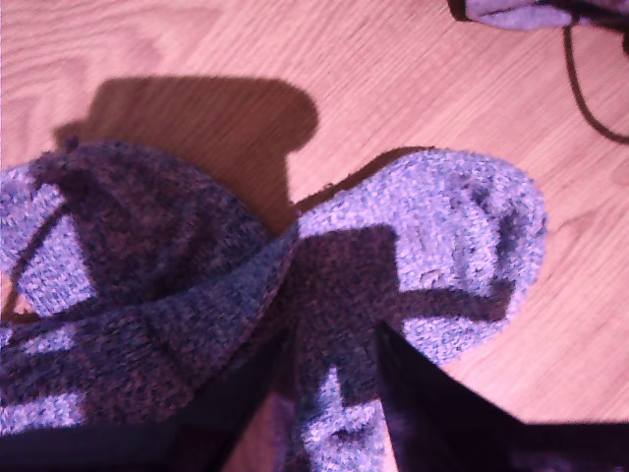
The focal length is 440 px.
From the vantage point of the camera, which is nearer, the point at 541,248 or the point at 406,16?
the point at 541,248

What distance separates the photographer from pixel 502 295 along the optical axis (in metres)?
0.17

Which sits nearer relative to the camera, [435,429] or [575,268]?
[435,429]

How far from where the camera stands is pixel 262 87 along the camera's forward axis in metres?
0.19

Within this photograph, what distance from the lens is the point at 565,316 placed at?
0.20 metres

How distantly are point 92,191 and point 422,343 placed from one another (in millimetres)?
141

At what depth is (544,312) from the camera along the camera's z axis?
0.20 m

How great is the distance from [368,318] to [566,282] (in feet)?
0.31

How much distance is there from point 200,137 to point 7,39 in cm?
8.6

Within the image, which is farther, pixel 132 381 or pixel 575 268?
pixel 575 268

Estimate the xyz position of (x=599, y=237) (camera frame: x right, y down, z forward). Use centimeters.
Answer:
(12.6, -0.2, 20.2)

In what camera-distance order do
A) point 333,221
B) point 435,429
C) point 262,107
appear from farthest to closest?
point 262,107, point 333,221, point 435,429

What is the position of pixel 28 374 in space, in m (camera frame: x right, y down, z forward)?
(-0.095, 0.043, 0.144)

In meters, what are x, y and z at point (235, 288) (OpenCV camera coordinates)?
(-0.031, 0.017, 0.163)

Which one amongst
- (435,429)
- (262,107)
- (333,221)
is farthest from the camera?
(262,107)

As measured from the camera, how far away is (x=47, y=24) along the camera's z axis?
0.18m

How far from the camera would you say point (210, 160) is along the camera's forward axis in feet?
0.61

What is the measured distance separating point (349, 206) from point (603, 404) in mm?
147

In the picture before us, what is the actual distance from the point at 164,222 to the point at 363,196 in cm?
7.7

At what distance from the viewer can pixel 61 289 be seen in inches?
6.66

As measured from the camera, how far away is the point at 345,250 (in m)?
0.17

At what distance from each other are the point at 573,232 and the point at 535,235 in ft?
0.19

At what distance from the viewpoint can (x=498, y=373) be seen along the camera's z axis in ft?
0.64
